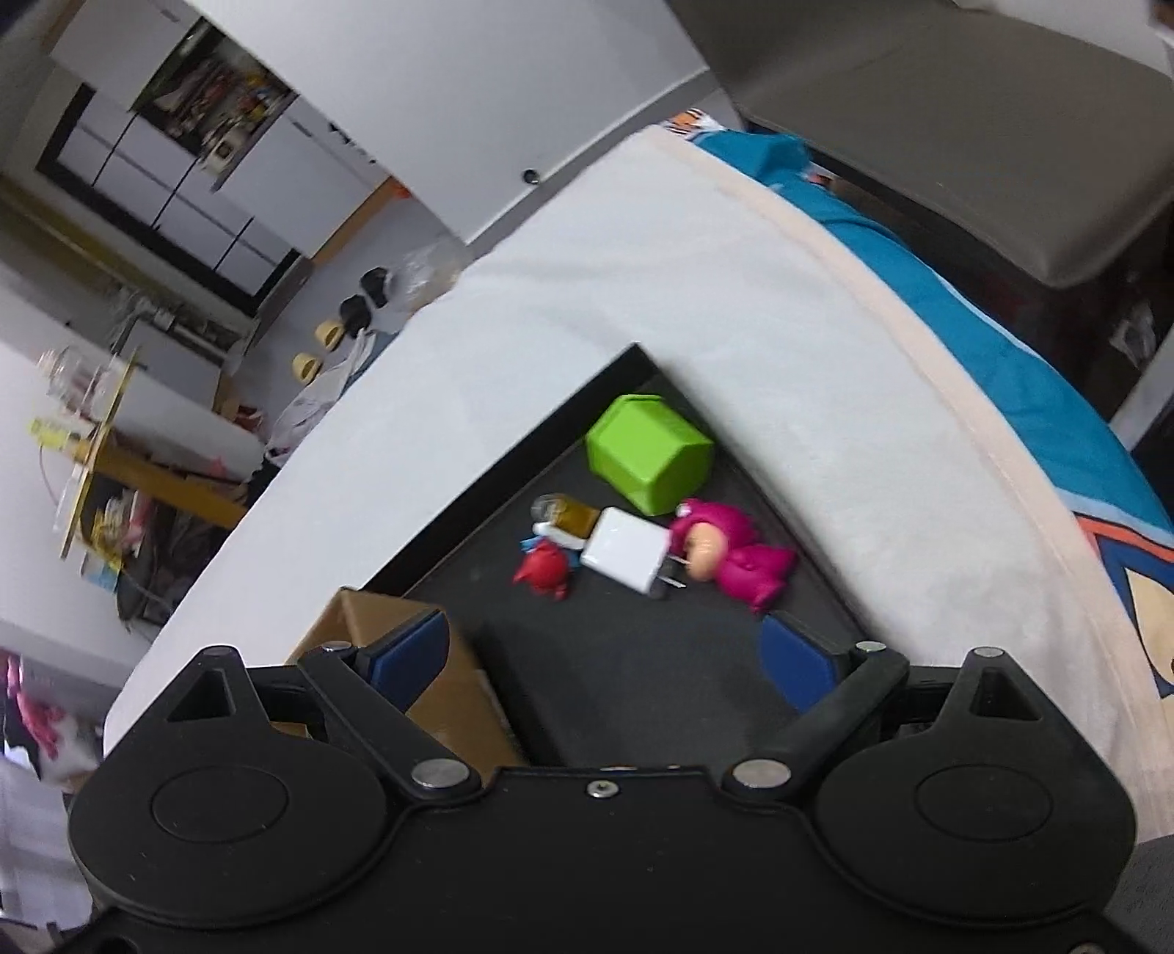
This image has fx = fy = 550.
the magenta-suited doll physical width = 3.4 cm
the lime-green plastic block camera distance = 26.7 cm
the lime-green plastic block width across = 6.2 cm
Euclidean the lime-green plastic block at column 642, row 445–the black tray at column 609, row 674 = 11.9 cm
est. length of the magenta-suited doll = 5.8 cm
